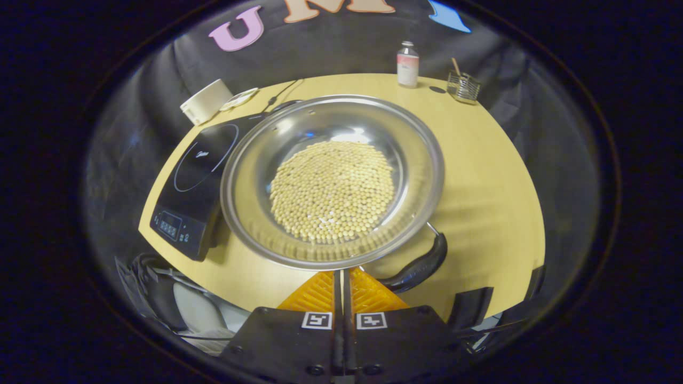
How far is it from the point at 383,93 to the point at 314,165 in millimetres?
346

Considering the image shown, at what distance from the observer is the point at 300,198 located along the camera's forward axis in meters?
0.228

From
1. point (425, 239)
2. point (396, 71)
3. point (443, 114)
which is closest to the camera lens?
point (425, 239)

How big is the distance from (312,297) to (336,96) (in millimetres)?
288

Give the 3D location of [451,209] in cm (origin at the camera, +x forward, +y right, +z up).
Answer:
(20.7, 15.6, -2.1)

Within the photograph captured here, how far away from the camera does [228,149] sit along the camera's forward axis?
0.259 metres

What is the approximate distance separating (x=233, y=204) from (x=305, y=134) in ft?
0.552

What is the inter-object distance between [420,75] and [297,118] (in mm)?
584

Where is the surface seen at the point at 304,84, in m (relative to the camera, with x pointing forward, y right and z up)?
(0.500, -0.140, 0.475)

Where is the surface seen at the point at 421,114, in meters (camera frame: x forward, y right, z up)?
(0.323, 0.184, 0.214)

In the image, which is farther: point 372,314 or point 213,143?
point 213,143

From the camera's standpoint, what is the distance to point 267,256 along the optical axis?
0.456 feet

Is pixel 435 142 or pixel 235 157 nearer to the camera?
pixel 435 142

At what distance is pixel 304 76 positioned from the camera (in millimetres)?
522

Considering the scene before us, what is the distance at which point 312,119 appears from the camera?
0.821ft

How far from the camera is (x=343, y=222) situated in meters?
0.204

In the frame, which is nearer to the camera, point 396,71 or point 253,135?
point 253,135

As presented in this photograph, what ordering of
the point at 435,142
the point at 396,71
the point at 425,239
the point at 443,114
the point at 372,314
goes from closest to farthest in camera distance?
the point at 372,314, the point at 435,142, the point at 425,239, the point at 443,114, the point at 396,71

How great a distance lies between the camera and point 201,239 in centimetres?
17.7

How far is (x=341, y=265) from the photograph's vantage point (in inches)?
5.02

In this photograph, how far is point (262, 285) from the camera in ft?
0.615

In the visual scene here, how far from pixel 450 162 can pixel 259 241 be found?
1.016ft

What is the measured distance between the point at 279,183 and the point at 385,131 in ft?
0.592
